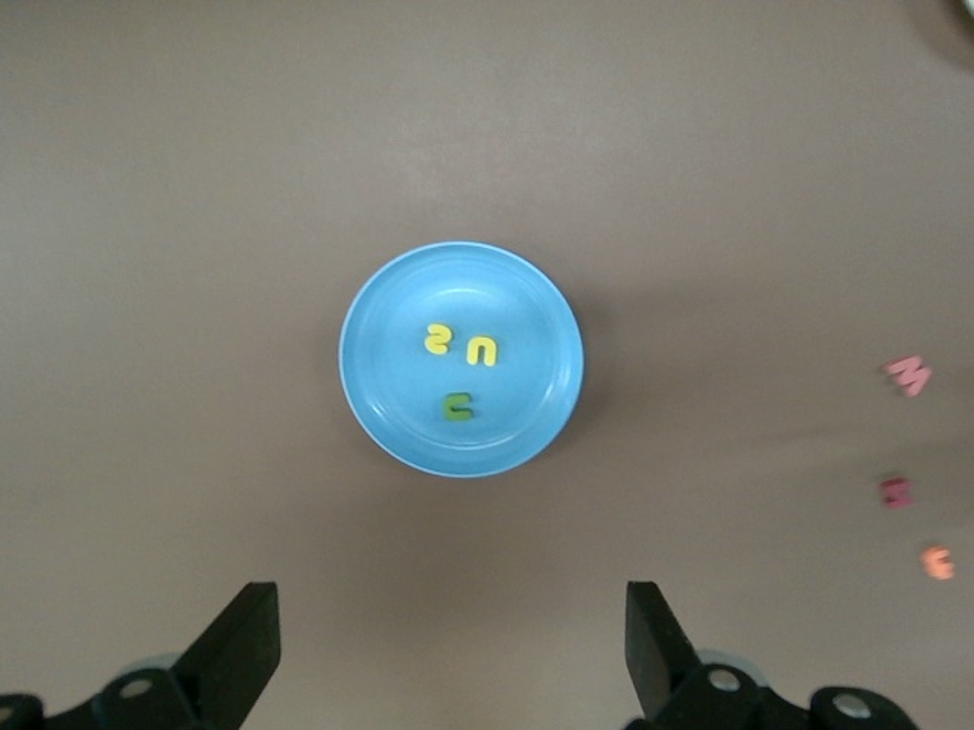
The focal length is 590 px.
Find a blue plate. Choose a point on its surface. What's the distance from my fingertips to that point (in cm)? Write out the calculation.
Where the fingertips would meet: at (454, 594), depth ≈ 16.4 cm
Blue plate: at (461, 358), depth ≈ 49.5 cm
Ahead = object depth − fingertip depth = 49.5 − 16.4 = 33.1 cm
Right of the fingertips ≈ -1.5 cm
Down from the fingertips ≈ -7.4 cm
Distance = √(ahead² + right² + down²) = √(33.1² + (-1.5)² + (-7.4)²) = 34.0 cm
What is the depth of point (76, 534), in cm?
55.3
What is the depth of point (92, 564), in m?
0.56
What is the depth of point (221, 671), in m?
0.12
